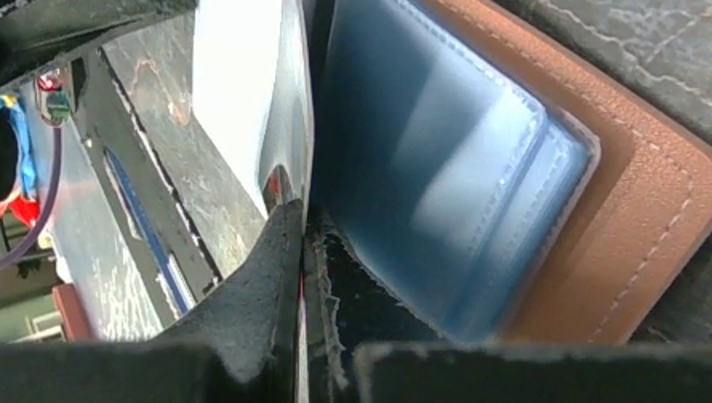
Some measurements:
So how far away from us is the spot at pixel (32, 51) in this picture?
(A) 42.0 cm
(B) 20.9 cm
B

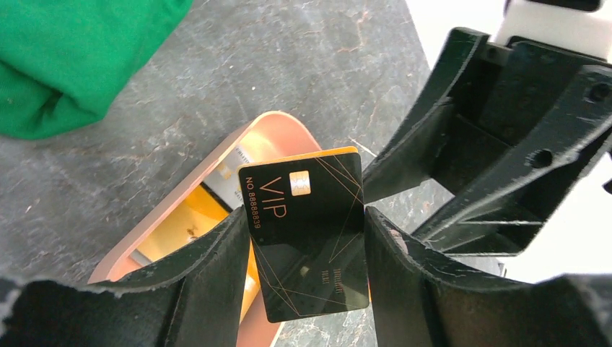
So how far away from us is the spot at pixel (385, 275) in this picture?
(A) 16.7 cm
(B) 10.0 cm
B

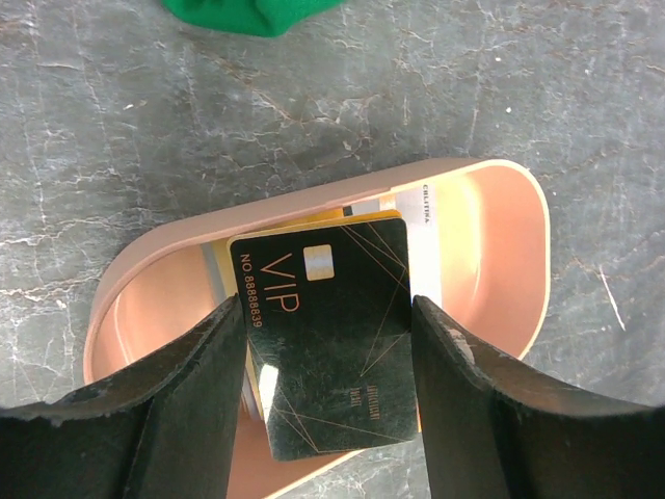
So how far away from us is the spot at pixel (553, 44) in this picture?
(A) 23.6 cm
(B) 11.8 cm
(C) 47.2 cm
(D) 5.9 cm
A

